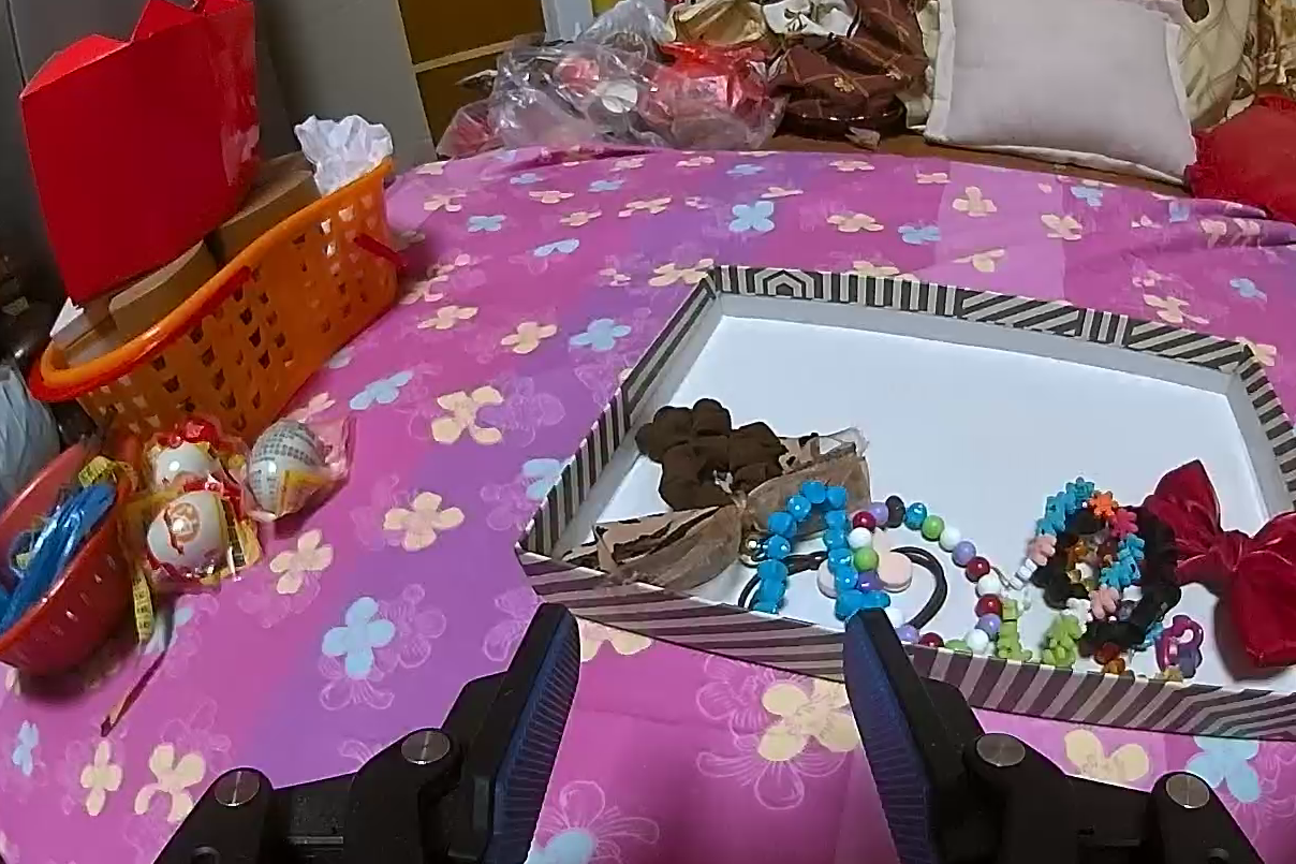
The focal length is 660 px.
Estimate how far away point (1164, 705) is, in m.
0.167
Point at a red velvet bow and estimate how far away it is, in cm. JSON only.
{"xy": [1262, 576], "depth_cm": 19.1}
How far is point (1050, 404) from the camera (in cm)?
31.1
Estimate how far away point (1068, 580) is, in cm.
22.1
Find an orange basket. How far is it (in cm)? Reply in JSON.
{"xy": [314, 280], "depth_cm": 40.5}
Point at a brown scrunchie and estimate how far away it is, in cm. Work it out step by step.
Pixel: (713, 459)
Edges: (662, 470), (766, 424)
Size in pixels = sqrt((766 - 662)**2 + (470 - 424)**2) = 114 px
Actual size ~ 4.8 cm
Depth = focal length * actual size / size in pixels = 660 * 4.8 / 114 = 27.8 cm
